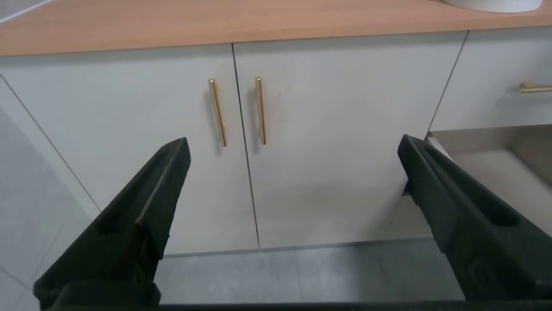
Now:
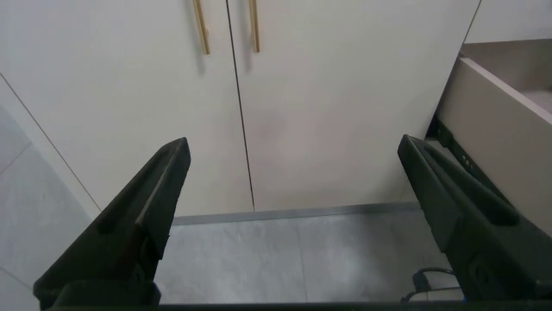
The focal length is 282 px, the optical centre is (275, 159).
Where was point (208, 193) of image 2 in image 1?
[220, 235]
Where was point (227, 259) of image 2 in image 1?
[236, 288]
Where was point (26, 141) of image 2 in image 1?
[75, 203]
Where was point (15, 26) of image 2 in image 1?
[78, 129]
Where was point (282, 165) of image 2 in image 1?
[283, 214]
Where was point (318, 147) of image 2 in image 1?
[313, 201]
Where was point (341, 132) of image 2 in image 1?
[333, 191]
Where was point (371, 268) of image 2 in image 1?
[359, 296]
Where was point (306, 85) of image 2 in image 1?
[303, 160]
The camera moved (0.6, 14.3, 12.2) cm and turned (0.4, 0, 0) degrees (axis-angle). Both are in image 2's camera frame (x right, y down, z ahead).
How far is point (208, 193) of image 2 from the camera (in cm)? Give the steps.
Match in image 1: (220, 235)
Lens distortion: small
With the camera's turn undone = (220, 235) rotated by (-0.4, 0, 0) degrees = (220, 237)
Shift in y = 237 − 193 = 44 px
Pixels from centre = 237 − 159 = 78 px
Depth = (focal length × move down − pixels from centre × move ahead) ÷ shift = (282 × 14.3 − 78 × 12.2) ÷ 44 = (4032.6 − 951.6) ÷ 44 = 3081 ÷ 44 = 70.0 cm
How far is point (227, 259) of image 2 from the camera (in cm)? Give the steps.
Match in image 1: (236, 288)
Lens distortion: small
With the camera's turn undone = (236, 288) rotated by (-0.4, 0, 0) degrees = (236, 290)
Shift in y = 290 − 259 = 31 px
Pixels from centre = 290 − 159 = 131 px
Depth = (focal length × move down − pixels from centre × move ahead) ÷ shift = (282 × 14.3 − 131 × 12.2) ÷ 31 = (4032.6 − 1598.2) ÷ 31 = 2434.4 ÷ 31 = 78.5 cm
